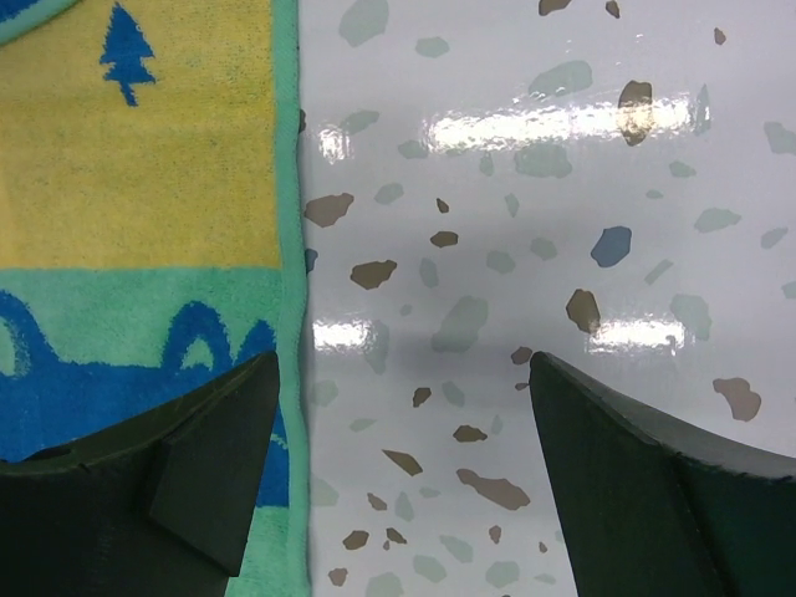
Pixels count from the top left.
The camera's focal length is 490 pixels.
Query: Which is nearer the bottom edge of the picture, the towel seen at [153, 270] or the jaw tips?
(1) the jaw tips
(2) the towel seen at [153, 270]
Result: (1) the jaw tips
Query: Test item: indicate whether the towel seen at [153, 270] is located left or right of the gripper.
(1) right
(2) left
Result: (2) left
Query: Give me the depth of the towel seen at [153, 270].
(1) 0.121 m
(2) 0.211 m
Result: (2) 0.211 m
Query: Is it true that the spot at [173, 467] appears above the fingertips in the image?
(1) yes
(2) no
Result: (2) no
